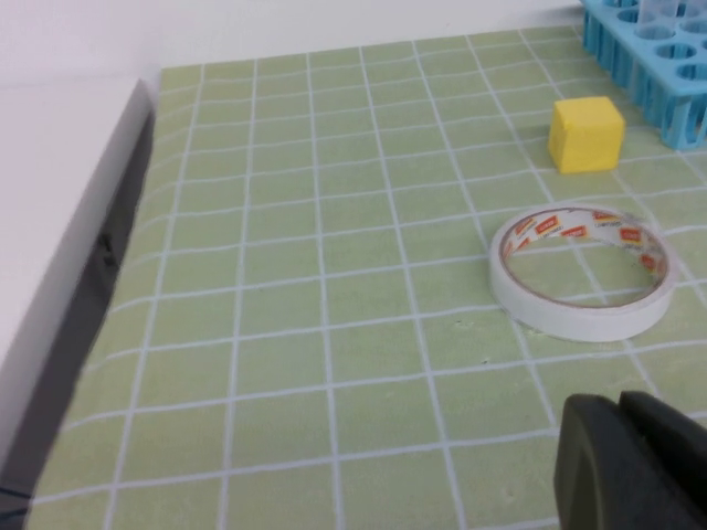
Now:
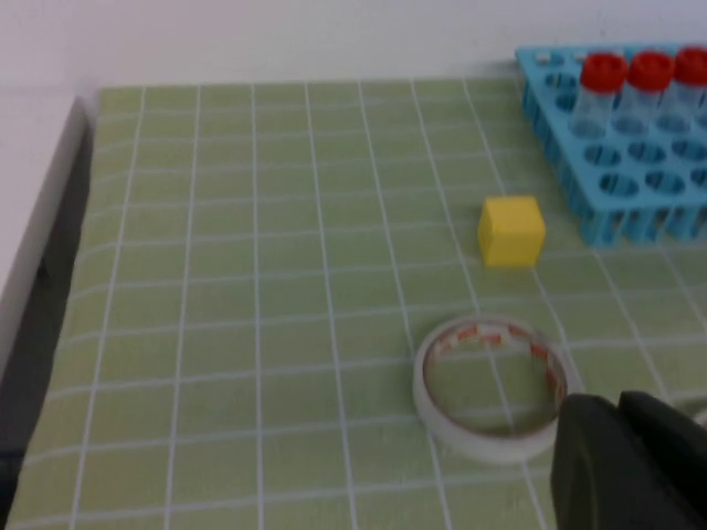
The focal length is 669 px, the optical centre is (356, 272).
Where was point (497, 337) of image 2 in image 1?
[581, 229]
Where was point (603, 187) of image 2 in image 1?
[683, 75]
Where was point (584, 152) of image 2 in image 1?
[656, 51]
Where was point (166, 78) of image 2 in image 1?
[223, 55]
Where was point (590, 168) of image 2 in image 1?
[665, 61]
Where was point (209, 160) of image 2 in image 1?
[266, 114]
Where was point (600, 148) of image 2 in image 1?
[672, 47]
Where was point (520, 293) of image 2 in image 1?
[602, 192]
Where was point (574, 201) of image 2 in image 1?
[652, 108]
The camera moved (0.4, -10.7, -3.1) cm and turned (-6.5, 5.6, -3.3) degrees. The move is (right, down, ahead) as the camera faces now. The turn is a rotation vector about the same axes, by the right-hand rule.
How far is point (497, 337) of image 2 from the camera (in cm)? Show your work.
In image 1: (581, 229)
Lens distortion: small
Without the rotation = (581, 229) rotated by (6.5, -5.6, 3.3) degrees = (517, 165)
Disparity in y = 165 - 337 = -172 px
Pixels from centre = 165 - 272 = -107 px
Depth = (focal length * move down - pixels from centre * move ahead) / disparity = (669 * (-10.7) - (-107) * (-3.1)) / (-172) = (-7158.3 - 331.7) / (-172) = -7490 / (-172) = 43.5 cm
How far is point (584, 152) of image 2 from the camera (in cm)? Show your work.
In image 1: (656, 51)
Lens distortion: small
Without the rotation = (656, 51) rotated by (6.5, -5.6, 3.3) degrees = (606, -10)
Disparity in y = -10 - 152 = -162 px
Pixels from centre = -10 - 272 = -282 px
Depth = (focal length * move down - pixels from centre * move ahead) / disparity = (669 * (-10.7) - (-282) * (-3.1)) / (-162) = (-7158.3 - 874.2) / (-162) = -8032.5 / (-162) = 49.6 cm
